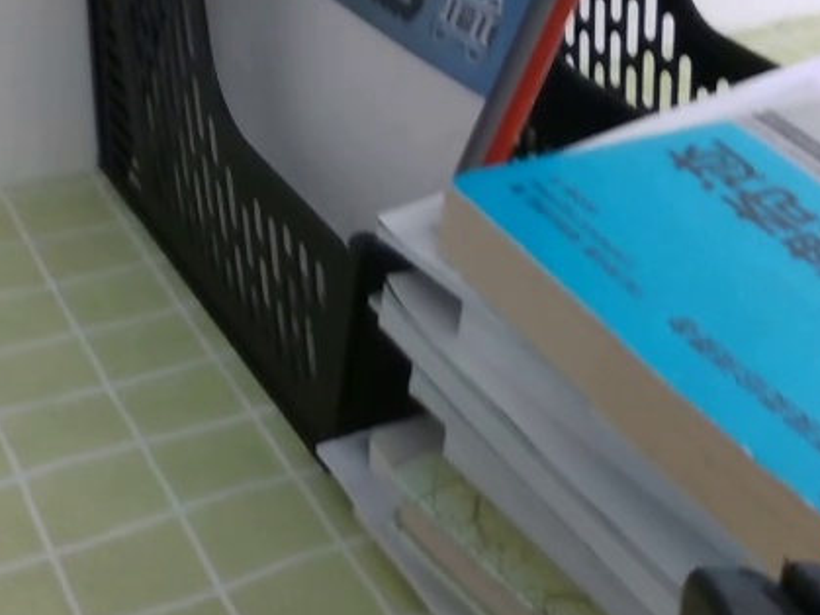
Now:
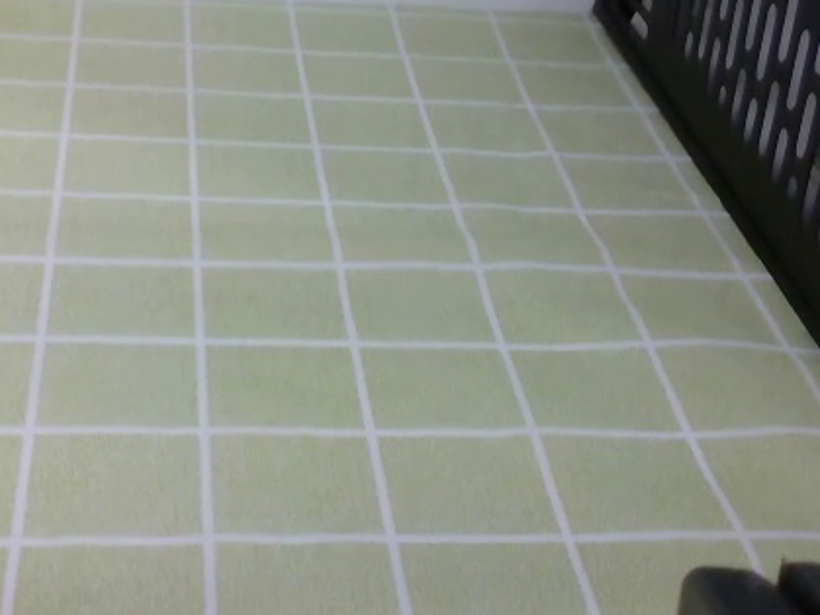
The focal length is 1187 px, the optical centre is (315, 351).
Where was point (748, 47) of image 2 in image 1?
[211, 213]
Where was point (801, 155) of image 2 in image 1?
[268, 306]
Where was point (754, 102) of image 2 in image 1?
[227, 259]
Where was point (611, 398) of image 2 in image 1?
[152, 576]
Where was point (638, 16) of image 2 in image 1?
[132, 173]
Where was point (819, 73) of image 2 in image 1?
[261, 241]
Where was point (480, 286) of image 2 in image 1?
[25, 497]
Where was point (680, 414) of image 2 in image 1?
[210, 571]
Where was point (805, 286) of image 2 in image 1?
[299, 414]
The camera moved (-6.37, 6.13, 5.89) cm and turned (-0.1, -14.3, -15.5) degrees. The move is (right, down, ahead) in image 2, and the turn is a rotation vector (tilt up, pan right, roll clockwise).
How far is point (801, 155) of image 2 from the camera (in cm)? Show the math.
Match in image 1: (268, 306)
Lens distortion: small
Corrected for the turn = (268, 306) rotated by (0.1, 14.3, 15.5) degrees = (579, 332)
Disparity in x = 579 - 801 = -222 px
Pixels from centre = 579 - 315 = 264 px
Depth = (focal length * move right - pixels from centre * move ahead) / disparity = (1187 * (-6.37) - 264 * 5.89) / (-222) = (-7561.19 - 1554.96) / (-222) = -9116.15 / (-222) = 41.1 cm
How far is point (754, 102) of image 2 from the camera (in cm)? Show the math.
Match in image 1: (227, 259)
Lens distortion: small
Corrected for the turn = (227, 259) rotated by (0.1, 14.3, 15.5) degrees = (551, 275)
Disparity in x = 551 - 754 = -203 px
Pixels from centre = 551 - 315 = 236 px
Depth = (focal length * move right - pixels from centre * move ahead) / disparity = (1187 * (-6.37) - 236 * 5.89) / (-203) = (-7561.19 - 1390.04) / (-203) = -8951.23 / (-203) = 44.1 cm
